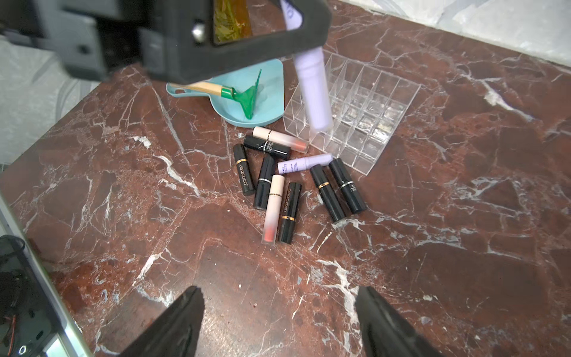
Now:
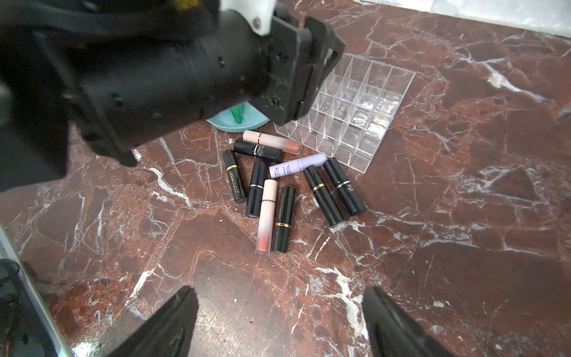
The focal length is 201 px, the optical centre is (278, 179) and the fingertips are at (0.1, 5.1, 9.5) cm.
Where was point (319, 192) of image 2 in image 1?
[324, 189]
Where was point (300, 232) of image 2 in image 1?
[304, 226]
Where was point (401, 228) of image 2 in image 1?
[398, 228]
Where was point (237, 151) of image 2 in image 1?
[246, 146]
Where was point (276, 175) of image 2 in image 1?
[283, 171]
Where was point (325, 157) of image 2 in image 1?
[331, 157]
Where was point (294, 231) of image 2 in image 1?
[298, 225]
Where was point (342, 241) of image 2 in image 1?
[343, 236]
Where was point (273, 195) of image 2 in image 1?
[280, 190]
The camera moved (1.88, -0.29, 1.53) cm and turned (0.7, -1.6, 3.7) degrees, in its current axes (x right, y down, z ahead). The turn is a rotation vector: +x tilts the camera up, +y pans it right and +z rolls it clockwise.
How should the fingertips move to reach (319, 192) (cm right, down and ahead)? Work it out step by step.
Same point in image 1: (324, 189)
Lens distortion: small
With the camera's turn undone = (324, 189) rotated by (-0.7, 1.6, -3.7) degrees = (331, 188)
Parallax in x = 331 - 319 = 12 px
Pixels from centre = 331 - 278 = 53 px
Depth = (focal length * move right - pixels from centre * move ahead) / parallax = (201 * 1.88 - 53 * 1.53) / 12 = (377.88 - 81.09) / 12 = 296.79 / 12 = 24.7 cm
Right of the camera ≈ 5.1 cm
Down from the camera ≈ 1.4 cm
From the fingertips = (right, down, depth) - fingertips = (5.1, 1.4, 24.7) - (0.1, 5.1, 9.5) = (5.0, -3.7, 15.2) cm
Is that point where the fingertips would close? no
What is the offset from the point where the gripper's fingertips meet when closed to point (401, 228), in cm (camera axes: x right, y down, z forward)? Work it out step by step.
Same point in image 1: (398, 228)
Lens distortion: small
With the camera's turn undone = (398, 228) rotated by (-0.7, 1.6, -3.7) degrees = (409, 223)
Parallax in x = 409 - 401 = 8 px, too small to triangulate
Estimated depth ≈ 24.0 cm
Right of the camera ≈ 14.7 cm
Down from the camera ≈ 5.4 cm
From the fingertips = (right, down, depth) - fingertips = (14.7, 5.4, 24.0) - (0.1, 5.1, 9.5) = (14.6, 0.3, 14.5) cm
Is that point where the fingertips would close? no
